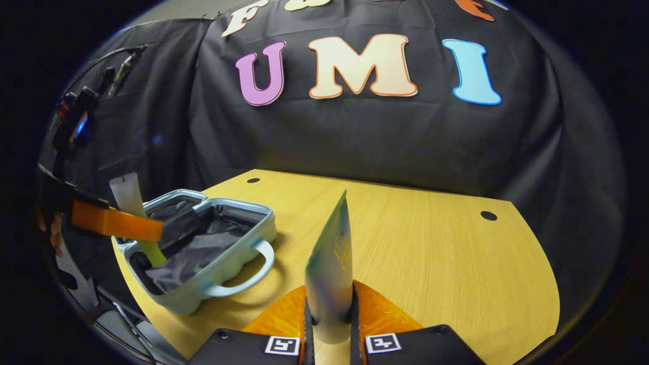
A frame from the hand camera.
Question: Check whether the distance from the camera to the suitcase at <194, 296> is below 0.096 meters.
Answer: Nope.

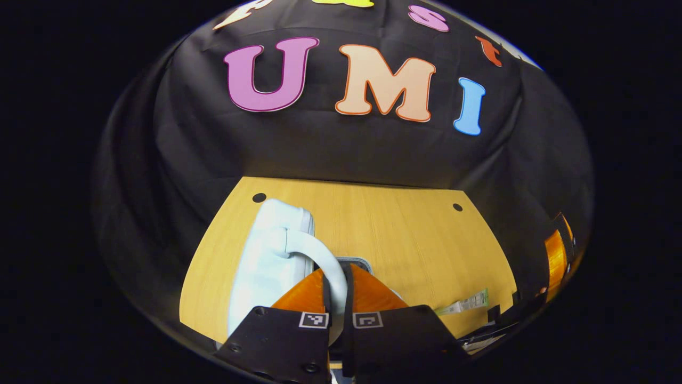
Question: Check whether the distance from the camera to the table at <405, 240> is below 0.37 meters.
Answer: Nope.

